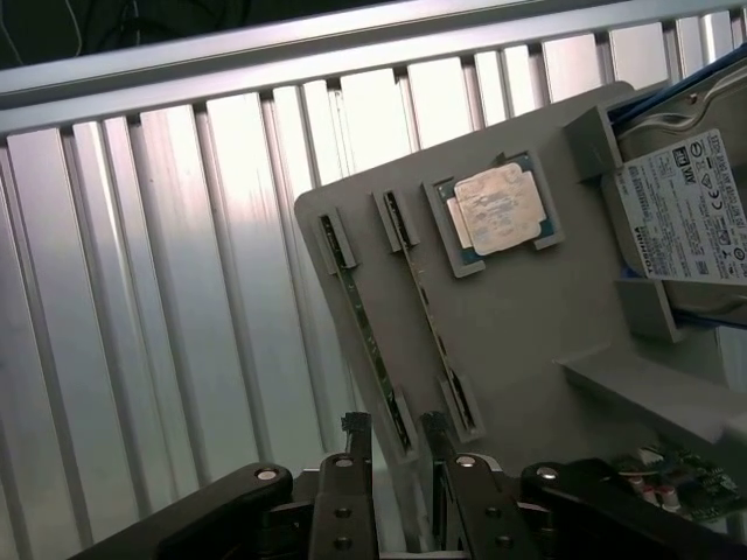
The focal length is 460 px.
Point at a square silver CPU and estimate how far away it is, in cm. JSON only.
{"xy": [501, 209], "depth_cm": 25.1}
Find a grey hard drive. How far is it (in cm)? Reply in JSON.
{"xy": [689, 210], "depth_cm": 19.5}
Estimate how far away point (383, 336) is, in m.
0.267
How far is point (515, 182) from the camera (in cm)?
25.0
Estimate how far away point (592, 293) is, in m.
0.267
